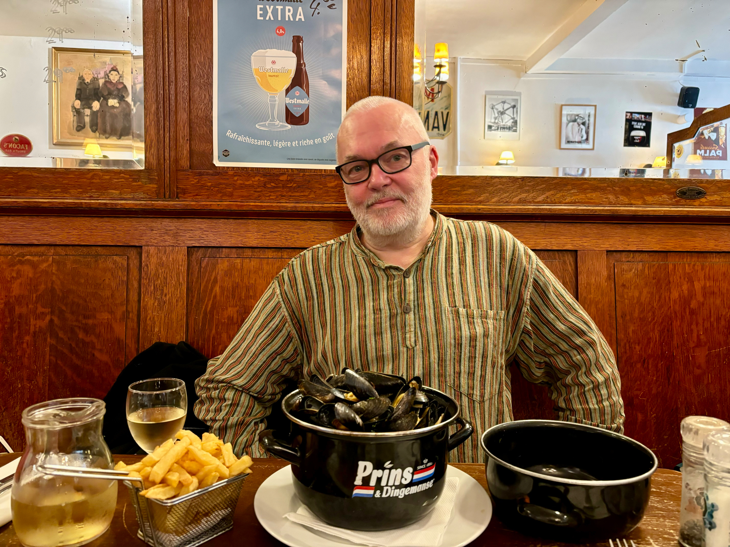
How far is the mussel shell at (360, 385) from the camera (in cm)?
73.5
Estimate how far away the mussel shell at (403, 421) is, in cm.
65.5
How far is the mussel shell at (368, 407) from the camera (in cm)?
67.7
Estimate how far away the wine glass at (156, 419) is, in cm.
87.2
